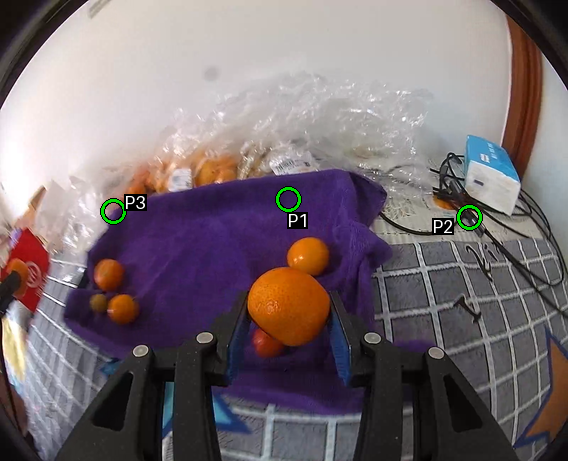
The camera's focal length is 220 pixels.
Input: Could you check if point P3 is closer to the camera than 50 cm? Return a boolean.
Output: true
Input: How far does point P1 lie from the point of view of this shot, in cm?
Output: 23.8
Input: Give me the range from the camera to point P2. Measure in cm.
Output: 19.6
